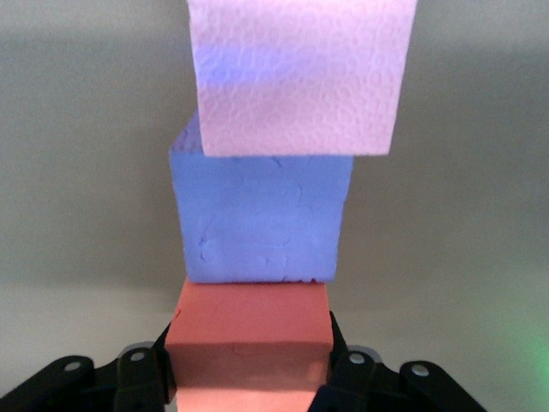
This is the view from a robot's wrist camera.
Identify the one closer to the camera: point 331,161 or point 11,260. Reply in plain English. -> Between point 331,161 and point 11,260, the one that comes first in depth is point 331,161.
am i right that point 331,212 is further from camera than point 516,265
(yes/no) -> no
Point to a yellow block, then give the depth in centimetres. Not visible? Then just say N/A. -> N/A
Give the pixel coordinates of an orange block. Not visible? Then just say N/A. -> 250,339
